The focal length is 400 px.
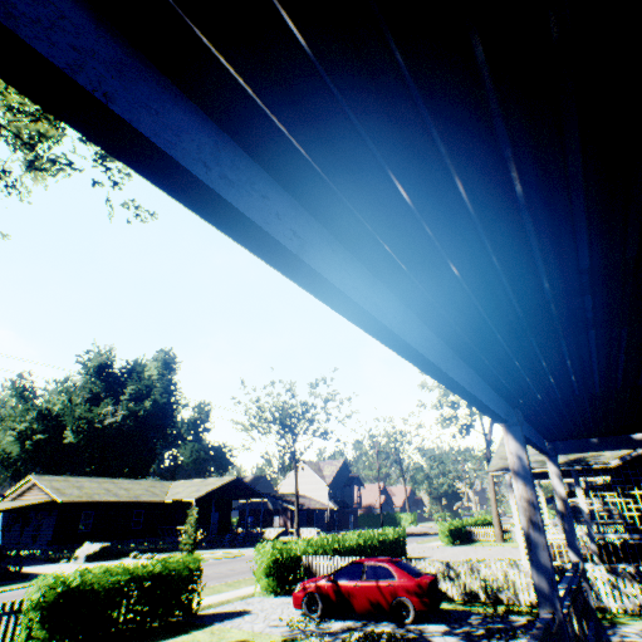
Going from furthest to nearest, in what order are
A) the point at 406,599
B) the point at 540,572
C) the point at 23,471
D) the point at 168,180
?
the point at 23,471
the point at 406,599
the point at 540,572
the point at 168,180

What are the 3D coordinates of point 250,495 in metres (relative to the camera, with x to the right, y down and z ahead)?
(-7.89, 19.74, 46.19)

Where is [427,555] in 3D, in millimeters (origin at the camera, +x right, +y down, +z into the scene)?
(7670, 16688, 28646)

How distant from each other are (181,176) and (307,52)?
564mm

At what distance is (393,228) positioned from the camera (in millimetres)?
2063

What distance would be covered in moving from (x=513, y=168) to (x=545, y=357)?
2829mm

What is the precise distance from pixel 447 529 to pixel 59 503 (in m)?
33.4

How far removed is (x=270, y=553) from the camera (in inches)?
673

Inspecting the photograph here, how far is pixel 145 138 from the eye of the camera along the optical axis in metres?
1.21

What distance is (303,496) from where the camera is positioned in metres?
67.0

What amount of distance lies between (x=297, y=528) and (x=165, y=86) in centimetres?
5475

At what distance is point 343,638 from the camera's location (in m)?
10.8

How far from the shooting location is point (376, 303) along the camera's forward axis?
95.1 inches

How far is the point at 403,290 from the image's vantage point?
2669mm

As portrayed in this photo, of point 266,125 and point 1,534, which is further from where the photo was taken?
point 1,534

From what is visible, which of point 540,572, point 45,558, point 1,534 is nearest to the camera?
point 540,572

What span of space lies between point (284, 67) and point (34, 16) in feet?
2.18

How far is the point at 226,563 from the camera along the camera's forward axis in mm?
28044

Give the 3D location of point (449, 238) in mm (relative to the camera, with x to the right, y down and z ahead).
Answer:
(696, -452, 2145)

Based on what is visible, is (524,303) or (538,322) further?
(538,322)

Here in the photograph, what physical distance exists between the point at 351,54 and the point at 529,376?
4234 millimetres

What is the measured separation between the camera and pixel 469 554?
93.8ft
